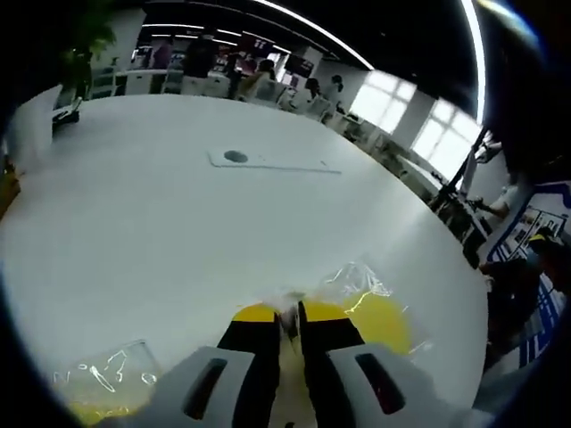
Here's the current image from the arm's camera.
The spot at pixel (x=369, y=105) appears at a camera distance of 4.4 m.
The spot at pixel (x=225, y=151) appears at a camera distance of 0.3 m.
The spot at pixel (x=424, y=126) appears at a camera distance of 3.4 m.
The spot at pixel (x=277, y=251) appears at a camera distance of 0.2 m.
The spot at pixel (x=165, y=163) appears at a camera distance of 0.2 m.
